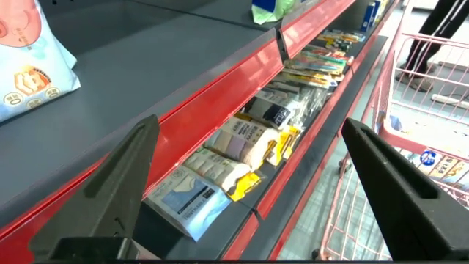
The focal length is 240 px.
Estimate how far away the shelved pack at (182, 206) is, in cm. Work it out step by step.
True size ≈ 12.4 cm
Opposite edges: (169, 222), (205, 179)
Size in the image = √((205 − 169)² + (222 − 179)²) = 56 px
Distance from the camera = focal length × true size / size in the image = 240 × 12.4 / 56 = 53.1 cm
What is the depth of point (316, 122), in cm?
80.3
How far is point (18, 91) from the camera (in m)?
0.17
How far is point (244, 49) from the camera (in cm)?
25.1
